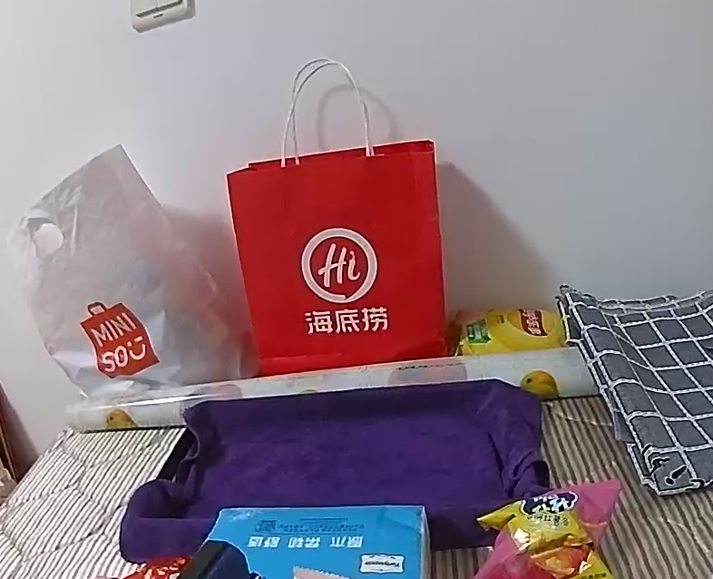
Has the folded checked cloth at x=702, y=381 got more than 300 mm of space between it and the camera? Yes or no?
yes
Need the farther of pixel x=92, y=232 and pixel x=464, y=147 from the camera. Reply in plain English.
That would be pixel x=464, y=147.
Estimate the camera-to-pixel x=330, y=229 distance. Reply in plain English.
602 mm or so.
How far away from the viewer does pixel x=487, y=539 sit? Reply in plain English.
I'd estimate 374 mm.
